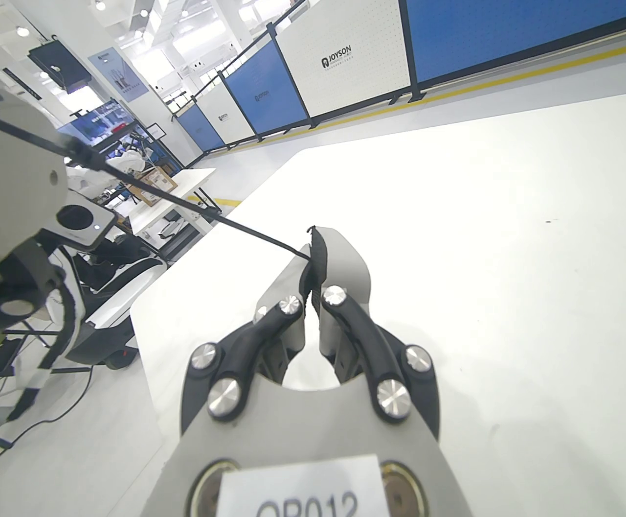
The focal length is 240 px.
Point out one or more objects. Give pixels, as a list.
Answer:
- zip tie (196, 206)

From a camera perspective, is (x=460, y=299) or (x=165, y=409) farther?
(x=165, y=409)

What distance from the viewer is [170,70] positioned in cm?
430.2

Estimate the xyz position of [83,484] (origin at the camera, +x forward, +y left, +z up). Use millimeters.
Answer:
(1044, 1155, -1162)

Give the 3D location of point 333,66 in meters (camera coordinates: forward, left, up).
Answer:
(2.265, -0.184, 1.890)

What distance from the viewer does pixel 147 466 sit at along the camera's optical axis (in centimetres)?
94.3

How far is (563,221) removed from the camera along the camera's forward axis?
195 mm

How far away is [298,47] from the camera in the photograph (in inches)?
90.75

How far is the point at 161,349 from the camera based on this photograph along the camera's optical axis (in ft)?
1.034

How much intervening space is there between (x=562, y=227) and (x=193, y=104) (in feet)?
17.028

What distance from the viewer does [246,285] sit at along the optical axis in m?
0.332

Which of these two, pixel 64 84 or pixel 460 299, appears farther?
pixel 64 84

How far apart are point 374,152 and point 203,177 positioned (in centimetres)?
123.3

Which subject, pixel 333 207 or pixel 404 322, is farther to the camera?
pixel 333 207

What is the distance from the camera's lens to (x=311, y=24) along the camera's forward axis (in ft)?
6.862

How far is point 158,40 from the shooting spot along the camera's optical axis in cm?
404.0

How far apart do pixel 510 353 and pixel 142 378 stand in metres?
1.799

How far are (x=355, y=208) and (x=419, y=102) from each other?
2.217 meters
